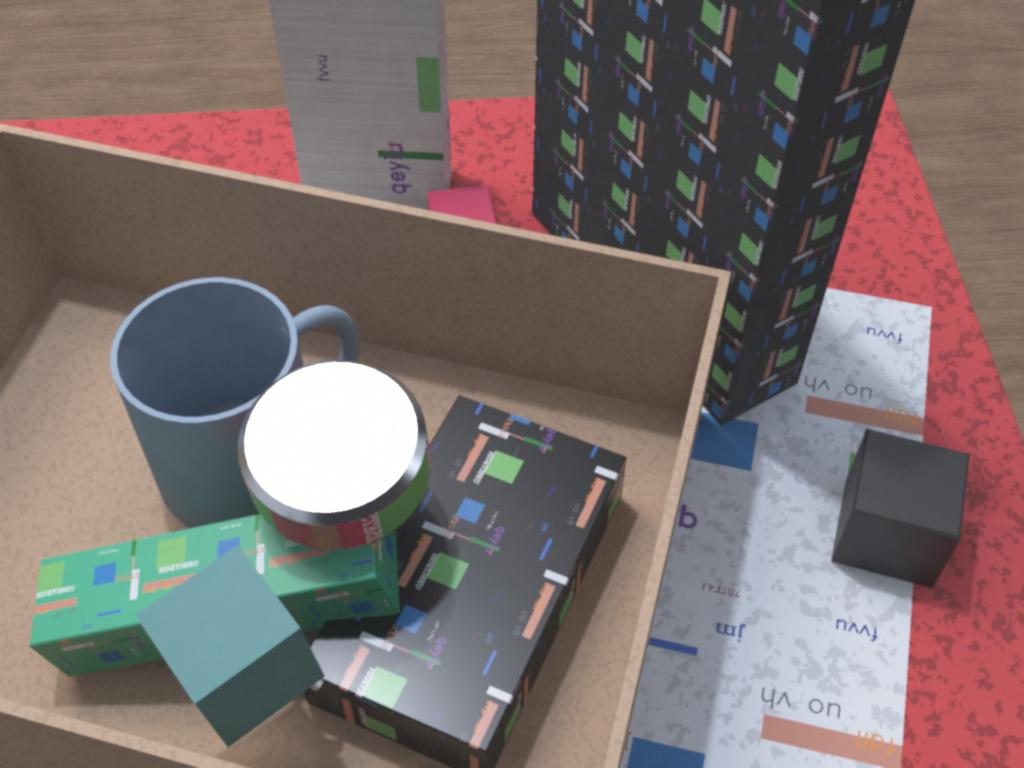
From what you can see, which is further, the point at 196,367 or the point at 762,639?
the point at 196,367

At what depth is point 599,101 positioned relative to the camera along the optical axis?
2.223 ft

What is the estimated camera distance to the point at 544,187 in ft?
2.57

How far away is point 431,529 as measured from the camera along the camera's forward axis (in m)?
0.63

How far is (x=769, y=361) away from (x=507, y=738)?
246 mm

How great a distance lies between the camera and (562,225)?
0.79 metres

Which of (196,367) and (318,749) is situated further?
(196,367)

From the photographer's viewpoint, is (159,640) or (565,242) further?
(565,242)

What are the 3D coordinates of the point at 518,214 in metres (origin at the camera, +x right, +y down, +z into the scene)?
(0.004, -0.109, 0.820)

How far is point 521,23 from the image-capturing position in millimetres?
2011

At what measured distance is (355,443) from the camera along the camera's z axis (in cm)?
57.0

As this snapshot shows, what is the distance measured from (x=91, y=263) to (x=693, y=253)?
359 millimetres

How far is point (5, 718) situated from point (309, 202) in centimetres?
29.5

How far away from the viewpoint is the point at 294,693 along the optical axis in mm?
545

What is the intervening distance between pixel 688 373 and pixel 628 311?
0.179 ft

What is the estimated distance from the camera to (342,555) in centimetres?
58.1

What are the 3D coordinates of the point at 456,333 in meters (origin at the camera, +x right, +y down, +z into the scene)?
(-0.031, -0.028, 0.720)
